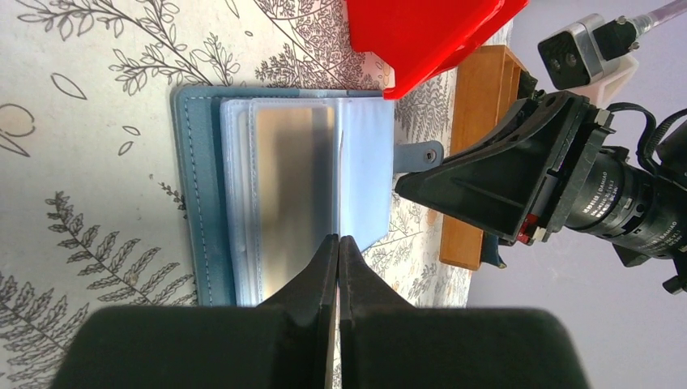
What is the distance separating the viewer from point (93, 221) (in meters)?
0.095

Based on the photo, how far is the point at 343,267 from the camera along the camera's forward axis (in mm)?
105

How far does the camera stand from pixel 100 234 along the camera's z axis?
0.098m

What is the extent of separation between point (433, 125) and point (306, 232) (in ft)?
0.746

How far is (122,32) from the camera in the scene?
0.095 meters

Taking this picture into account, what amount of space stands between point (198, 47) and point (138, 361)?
0.363 ft

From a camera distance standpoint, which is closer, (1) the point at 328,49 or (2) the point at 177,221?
(2) the point at 177,221

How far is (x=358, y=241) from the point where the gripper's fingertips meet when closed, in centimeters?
6.8

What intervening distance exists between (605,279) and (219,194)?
2.519 ft

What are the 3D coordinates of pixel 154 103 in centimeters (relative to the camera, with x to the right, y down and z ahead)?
(-5.8, -2.9, 10.5)

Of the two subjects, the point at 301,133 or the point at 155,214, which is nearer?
the point at 155,214

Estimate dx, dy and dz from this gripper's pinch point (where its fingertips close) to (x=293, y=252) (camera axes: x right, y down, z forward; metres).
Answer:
(-0.021, 0.006, 0.010)

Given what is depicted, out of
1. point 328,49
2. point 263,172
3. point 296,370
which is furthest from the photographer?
point 328,49

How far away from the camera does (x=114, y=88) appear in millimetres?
95

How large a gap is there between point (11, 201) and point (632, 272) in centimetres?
82.7

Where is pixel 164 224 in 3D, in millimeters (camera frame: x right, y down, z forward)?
(-60, 9, 114)

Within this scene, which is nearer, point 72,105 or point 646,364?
point 72,105

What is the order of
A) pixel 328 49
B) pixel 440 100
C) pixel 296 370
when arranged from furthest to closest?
pixel 440 100 → pixel 328 49 → pixel 296 370

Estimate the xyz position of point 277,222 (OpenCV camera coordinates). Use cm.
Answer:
(-2.8, 1.0, 14.6)

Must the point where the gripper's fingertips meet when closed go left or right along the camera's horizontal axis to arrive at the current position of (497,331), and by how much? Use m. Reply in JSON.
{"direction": "right", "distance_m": 0.016}

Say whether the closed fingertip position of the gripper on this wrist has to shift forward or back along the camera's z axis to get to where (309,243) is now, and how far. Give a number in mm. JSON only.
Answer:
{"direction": "forward", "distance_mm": 21}

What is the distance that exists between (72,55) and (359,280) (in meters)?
0.092

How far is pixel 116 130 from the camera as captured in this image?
0.097 metres

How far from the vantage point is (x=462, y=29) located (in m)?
0.154

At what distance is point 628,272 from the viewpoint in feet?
2.079

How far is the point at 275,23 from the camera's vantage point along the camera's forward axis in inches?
5.63

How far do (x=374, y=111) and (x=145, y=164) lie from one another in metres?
0.134
